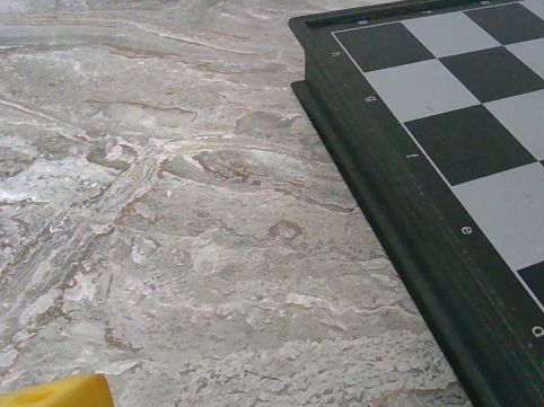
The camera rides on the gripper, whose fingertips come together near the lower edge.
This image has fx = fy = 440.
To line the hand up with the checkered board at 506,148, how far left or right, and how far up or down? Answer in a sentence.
To line the gripper up with the checkered board at 506,148, it should move 72 millimetres right and 25 millimetres up.
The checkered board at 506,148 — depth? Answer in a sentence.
The checkered board at 506,148 appears at a camera distance of 178 millimetres.
